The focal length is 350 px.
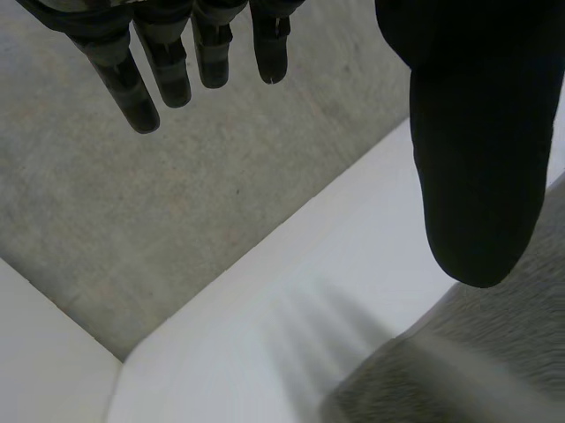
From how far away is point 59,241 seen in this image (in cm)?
57.4

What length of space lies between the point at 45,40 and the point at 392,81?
0.582 meters

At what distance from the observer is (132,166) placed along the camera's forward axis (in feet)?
1.902

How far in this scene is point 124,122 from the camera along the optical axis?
573mm

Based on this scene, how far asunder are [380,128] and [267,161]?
0.712 feet

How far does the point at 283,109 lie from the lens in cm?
60.6

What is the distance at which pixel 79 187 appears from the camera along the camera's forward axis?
57.1 centimetres

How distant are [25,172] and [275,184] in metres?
0.411

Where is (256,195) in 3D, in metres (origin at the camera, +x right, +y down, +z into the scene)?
(-0.047, -0.034, 0.612)

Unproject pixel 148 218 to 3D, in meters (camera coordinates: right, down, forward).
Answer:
(-0.230, 0.006, 0.590)

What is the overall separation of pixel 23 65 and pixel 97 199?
23.6 cm

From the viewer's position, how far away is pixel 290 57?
1.962ft

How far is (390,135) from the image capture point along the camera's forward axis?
26.16 inches

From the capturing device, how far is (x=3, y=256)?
56.8 centimetres

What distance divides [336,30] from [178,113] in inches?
12.28

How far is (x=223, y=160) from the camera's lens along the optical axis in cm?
59.9

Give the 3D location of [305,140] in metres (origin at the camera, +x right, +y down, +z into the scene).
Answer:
(0.038, -0.131, 0.616)

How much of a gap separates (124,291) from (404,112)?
0.596 meters
